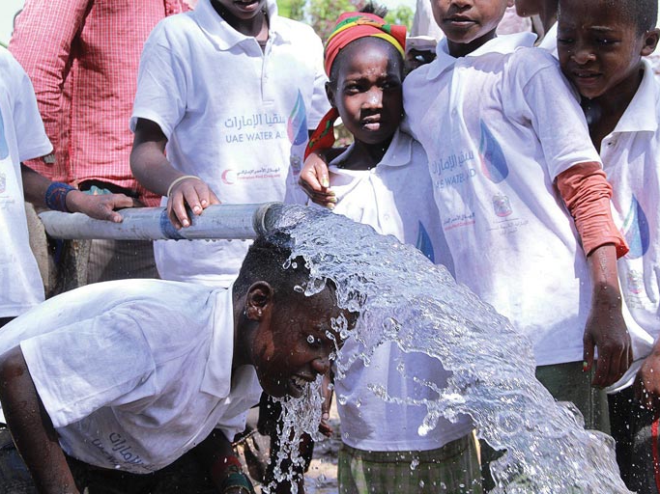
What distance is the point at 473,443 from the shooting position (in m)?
3.26

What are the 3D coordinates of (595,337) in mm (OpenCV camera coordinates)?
(707, 241, 2732)

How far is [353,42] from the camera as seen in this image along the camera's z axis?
3.46m

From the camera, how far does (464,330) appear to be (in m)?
2.64

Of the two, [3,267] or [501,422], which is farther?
[3,267]

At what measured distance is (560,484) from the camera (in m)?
2.61

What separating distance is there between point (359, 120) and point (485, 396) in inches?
42.9

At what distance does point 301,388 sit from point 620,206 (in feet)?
3.48

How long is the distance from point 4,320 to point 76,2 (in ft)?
4.66

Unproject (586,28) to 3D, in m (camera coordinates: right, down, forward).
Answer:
(0.73, -0.63, 2.94)

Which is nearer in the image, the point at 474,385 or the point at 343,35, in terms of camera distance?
the point at 474,385

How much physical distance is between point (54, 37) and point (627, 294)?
2458 millimetres

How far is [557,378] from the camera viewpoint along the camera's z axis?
9.52 feet

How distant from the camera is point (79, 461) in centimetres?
276

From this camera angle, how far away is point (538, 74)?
3.00m

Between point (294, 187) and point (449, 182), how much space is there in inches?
27.5

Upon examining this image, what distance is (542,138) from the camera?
2951mm

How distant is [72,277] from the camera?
162 inches

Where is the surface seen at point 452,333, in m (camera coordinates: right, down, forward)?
(0.32, 0.22, 2.65)

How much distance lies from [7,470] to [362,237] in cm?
111

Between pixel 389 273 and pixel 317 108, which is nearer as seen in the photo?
pixel 389 273
